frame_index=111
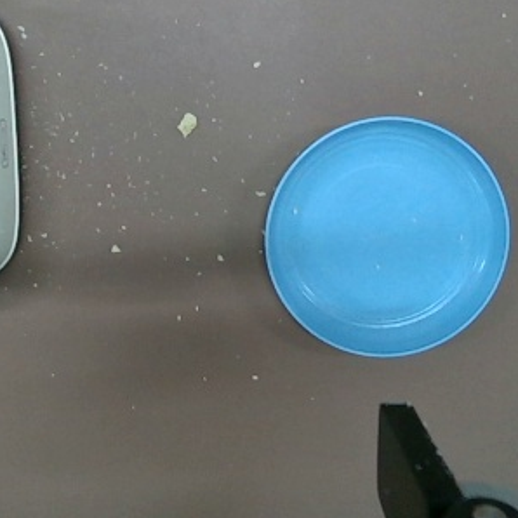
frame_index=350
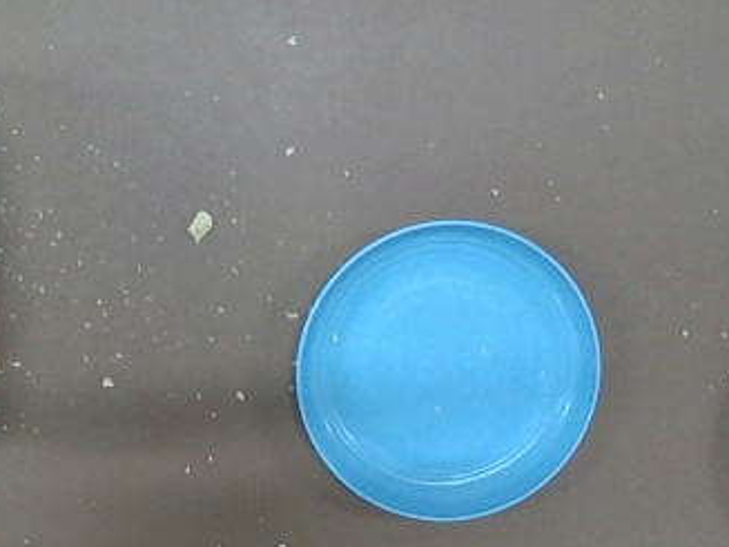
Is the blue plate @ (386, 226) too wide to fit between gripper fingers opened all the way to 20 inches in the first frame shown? No.
